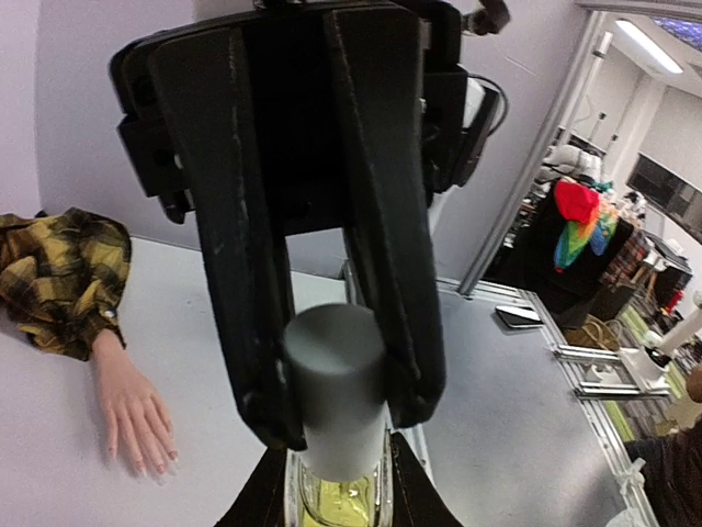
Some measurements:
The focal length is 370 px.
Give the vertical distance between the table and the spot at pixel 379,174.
Its height is 45.5 cm.
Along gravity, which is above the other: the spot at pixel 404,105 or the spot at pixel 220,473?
The spot at pixel 404,105 is higher.
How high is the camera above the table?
The camera is at 47.3 cm.
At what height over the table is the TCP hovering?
I'd estimate 38.1 cm.
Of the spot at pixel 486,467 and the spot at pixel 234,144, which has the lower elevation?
The spot at pixel 486,467 is lower.
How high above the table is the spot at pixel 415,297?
It's 44.4 cm up.
